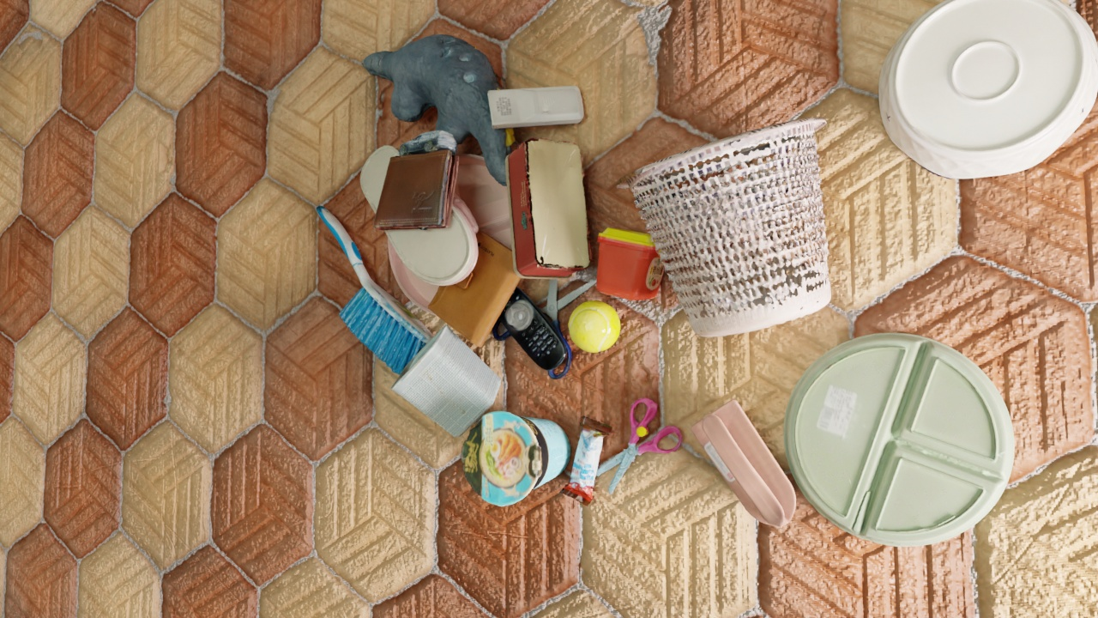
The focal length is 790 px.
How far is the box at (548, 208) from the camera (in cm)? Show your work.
Edge pixels: (543, 139), (554, 278)
Actual size: about 17.6 cm
Apparent size = sqrt((554 - 543)^2 + (278 - 139)^2) = 139 px
Distance = focal length * actual size / apparent size = 790 * 17.6 / 139 = 100.0 cm
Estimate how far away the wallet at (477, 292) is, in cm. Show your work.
Edge pixels: (510, 250), (452, 328)
Actual size: about 12.9 cm
Apparent size = sqrt((510 - 452)^2 + (328 - 250)^2) = 97 px
Distance = focal length * actual size / apparent size = 790 * 12.9 / 97 = 105.1 cm
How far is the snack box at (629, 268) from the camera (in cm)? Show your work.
Edge pixels: (630, 231), (630, 300)
Actual size: about 8.4 cm
Apparent size = 300 - 231 = 69 px
Distance = focal length * actual size / apparent size = 790 * 8.4 / 69 = 96.2 cm
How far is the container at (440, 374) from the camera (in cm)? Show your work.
Edge pixels: (416, 354), (481, 415)
Actual size: about 11.8 cm
Apparent size = sqrt((481 - 416)^2 + (415 - 354)^2) = 89 px
Distance = focal length * actual size / apparent size = 790 * 11.8 / 89 = 104.7 cm
